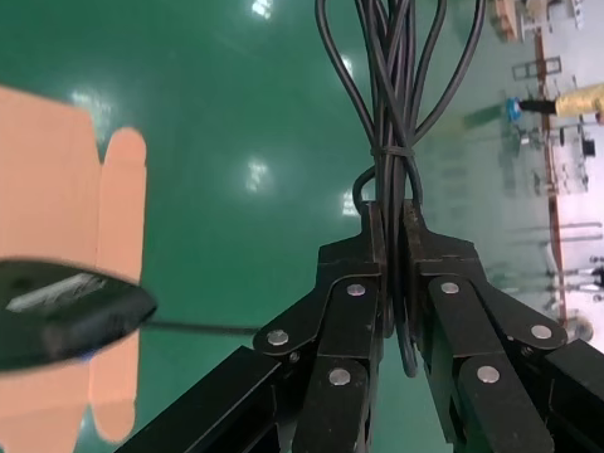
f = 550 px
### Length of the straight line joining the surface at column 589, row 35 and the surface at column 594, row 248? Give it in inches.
approx. 75.7 inches

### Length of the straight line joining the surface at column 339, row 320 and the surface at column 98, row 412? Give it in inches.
approx. 19.4 inches

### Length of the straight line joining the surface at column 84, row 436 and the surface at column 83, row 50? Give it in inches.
approx. 15.8 inches

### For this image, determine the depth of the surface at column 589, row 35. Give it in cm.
approx. 460.0 centimetres

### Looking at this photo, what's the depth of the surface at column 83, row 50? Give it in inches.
approx. 24.6 inches

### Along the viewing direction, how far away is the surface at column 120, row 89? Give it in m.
approx. 0.663 metres

